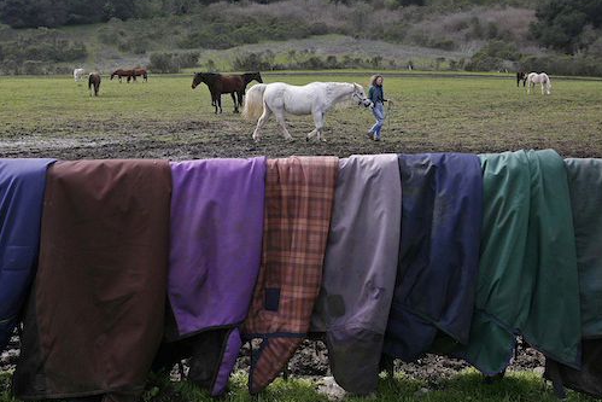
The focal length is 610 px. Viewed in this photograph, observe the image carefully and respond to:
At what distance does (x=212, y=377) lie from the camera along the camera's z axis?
3.14 metres

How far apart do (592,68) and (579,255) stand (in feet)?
145

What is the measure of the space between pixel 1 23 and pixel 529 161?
84.9m

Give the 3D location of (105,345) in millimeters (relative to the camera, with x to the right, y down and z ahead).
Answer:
(-979, 725, 3056)

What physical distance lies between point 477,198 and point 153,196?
1.65 m

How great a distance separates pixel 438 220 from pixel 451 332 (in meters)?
0.57

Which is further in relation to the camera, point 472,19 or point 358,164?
point 472,19

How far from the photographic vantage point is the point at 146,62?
51900 millimetres

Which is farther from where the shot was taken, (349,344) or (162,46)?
(162,46)

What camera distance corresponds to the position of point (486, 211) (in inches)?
124

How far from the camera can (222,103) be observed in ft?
78.5

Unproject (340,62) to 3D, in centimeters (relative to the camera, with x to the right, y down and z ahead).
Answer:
(315, -1099, 4781)

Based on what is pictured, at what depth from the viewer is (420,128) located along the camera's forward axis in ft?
52.0

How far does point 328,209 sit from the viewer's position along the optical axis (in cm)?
320

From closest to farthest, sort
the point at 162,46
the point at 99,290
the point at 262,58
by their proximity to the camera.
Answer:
the point at 99,290 < the point at 262,58 < the point at 162,46

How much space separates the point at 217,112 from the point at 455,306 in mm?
17786

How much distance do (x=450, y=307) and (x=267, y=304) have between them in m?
0.95

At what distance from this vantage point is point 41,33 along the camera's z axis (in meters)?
67.4

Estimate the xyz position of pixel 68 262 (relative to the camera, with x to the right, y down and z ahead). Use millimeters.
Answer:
(-1152, 304, 3010)

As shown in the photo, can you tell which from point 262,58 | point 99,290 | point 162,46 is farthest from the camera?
point 162,46

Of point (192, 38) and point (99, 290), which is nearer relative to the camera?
point (99, 290)

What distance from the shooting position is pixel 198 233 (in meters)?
3.14

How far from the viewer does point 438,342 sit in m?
3.28
